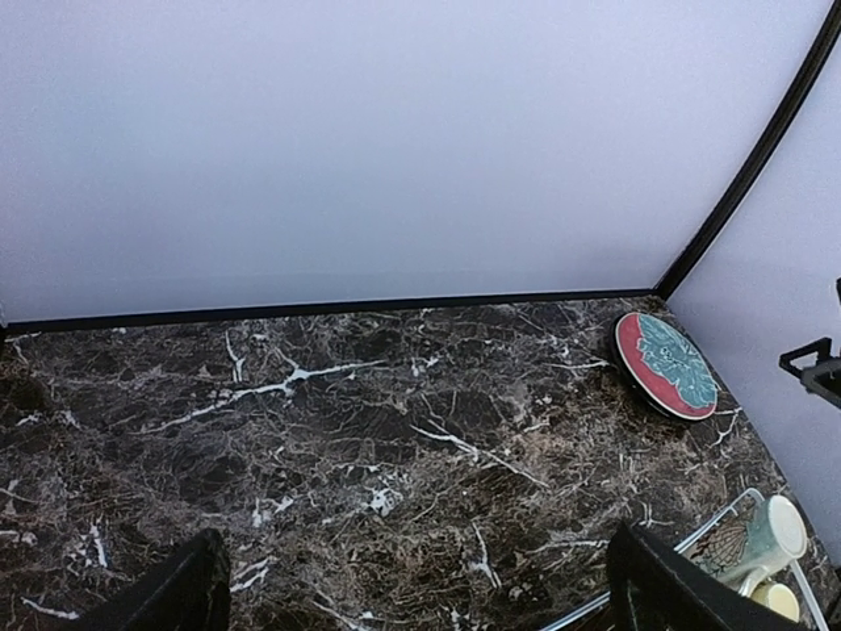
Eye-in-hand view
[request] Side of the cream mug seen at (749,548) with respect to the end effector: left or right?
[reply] right
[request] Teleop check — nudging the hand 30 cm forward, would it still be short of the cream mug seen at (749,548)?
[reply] no
